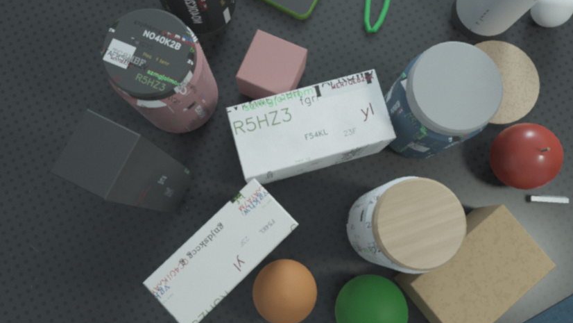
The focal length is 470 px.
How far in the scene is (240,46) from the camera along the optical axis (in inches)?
18.92

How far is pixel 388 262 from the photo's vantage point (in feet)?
1.123

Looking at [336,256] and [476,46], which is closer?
[336,256]

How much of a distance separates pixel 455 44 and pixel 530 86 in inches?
6.30

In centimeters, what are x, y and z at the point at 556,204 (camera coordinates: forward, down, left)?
(45.6, 4.2, -26.5)

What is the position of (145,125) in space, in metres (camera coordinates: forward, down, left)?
(0.466, -0.036, 0.140)

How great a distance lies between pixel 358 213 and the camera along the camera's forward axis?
38.6 centimetres

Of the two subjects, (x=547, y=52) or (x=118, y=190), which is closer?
(x=118, y=190)

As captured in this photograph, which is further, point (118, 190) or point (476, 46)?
point (476, 46)

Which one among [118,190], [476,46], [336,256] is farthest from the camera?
[476,46]

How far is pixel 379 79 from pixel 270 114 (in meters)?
0.143

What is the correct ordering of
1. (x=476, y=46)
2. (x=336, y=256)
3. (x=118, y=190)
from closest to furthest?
(x=118, y=190)
(x=336, y=256)
(x=476, y=46)

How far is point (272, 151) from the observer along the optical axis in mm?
390

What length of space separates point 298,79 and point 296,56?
39 millimetres

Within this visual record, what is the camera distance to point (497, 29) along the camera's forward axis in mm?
456

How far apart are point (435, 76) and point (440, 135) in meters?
0.046

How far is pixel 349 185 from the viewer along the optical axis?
46.0 cm

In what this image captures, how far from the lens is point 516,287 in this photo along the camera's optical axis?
39.0cm

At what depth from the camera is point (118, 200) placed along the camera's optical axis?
0.296 m

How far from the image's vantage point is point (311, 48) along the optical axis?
48.1 cm

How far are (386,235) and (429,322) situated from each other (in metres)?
0.165

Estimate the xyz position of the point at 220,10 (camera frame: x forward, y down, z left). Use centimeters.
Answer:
(44.8, -14.4, 6.3)

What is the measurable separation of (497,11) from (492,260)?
22.3 centimetres
